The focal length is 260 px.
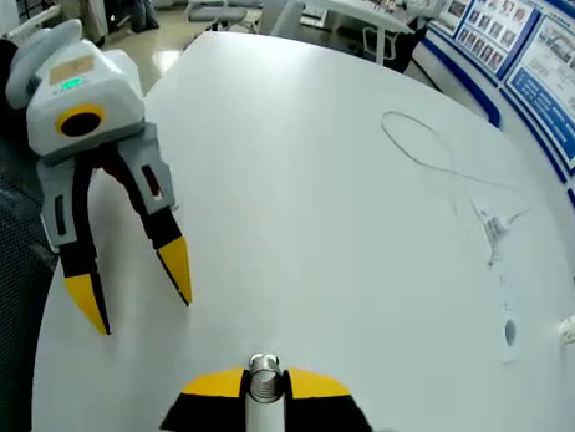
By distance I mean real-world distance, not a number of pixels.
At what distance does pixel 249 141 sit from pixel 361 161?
15.5 centimetres

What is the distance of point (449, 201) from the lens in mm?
364

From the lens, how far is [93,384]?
0.14 meters

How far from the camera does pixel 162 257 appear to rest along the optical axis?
0.529 ft

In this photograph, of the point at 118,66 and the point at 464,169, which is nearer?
the point at 118,66

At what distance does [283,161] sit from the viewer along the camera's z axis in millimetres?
319

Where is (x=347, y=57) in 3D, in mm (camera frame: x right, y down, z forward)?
(165, -421, 592)

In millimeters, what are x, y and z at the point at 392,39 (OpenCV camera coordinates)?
(913, -1528, 1735)

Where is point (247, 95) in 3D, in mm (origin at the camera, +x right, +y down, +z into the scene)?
(-61, -196, 388)

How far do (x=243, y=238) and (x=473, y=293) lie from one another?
311mm

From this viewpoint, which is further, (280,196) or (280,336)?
(280,196)

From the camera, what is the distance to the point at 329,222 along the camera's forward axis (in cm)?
28.4

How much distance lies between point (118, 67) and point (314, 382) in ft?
0.60

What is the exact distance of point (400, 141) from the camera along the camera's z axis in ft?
1.36

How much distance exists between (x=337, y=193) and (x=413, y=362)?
210mm

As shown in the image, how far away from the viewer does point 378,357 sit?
0.21 metres

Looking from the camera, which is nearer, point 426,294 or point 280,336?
point 280,336

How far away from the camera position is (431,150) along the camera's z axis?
43.1 centimetres

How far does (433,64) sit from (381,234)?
12.442 ft

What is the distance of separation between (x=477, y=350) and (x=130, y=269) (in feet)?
1.35

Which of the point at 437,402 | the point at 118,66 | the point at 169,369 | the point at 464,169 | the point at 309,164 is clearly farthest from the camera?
the point at 464,169

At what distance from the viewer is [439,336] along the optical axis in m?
0.24

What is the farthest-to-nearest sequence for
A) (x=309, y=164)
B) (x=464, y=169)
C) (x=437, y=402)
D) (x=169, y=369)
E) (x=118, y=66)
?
(x=464, y=169) > (x=309, y=164) > (x=437, y=402) > (x=169, y=369) > (x=118, y=66)
